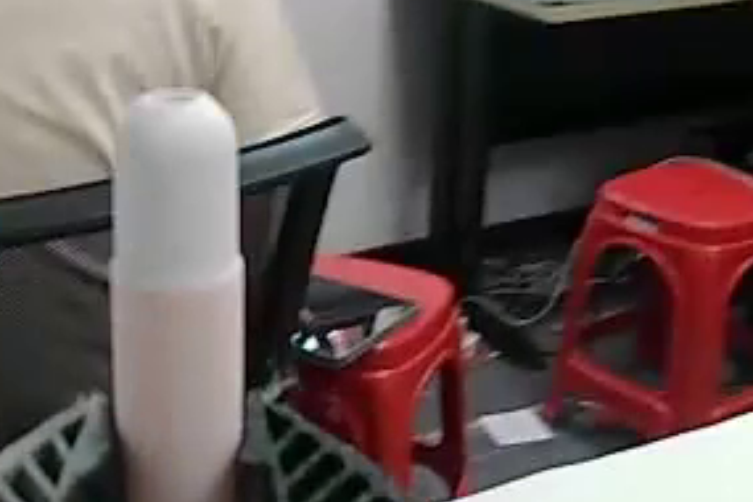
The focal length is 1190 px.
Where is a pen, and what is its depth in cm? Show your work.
Position in the image: (175, 228)
Endpoints: (125, 461), (233, 461)
Size in pixels = 233 - 125 = 108 px
Physical size ≈ 1.1 cm
Distance from the camera = focal length · physical size / size in pixels = 1190 · 1.1 / 108 = 12.1 cm
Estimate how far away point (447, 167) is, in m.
2.597
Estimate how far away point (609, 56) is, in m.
2.564
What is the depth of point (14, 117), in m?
0.788
